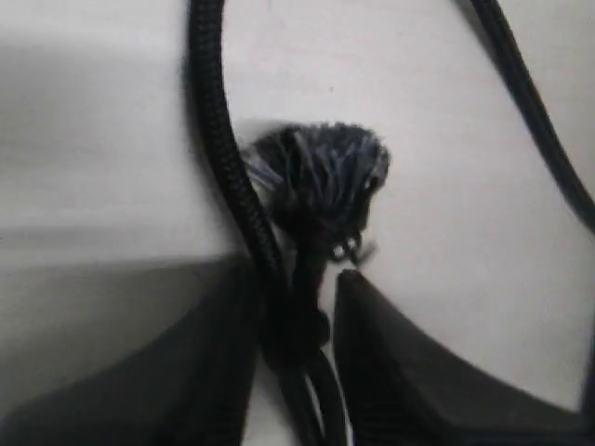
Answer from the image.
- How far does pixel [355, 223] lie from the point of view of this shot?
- 11.8cm
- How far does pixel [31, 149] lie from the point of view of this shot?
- 9.8cm
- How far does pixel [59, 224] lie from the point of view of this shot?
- 10.3cm
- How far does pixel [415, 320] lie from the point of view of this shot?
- 16.2cm
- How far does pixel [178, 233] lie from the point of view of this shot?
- 11.6cm
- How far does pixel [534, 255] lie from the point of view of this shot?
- 18.9cm
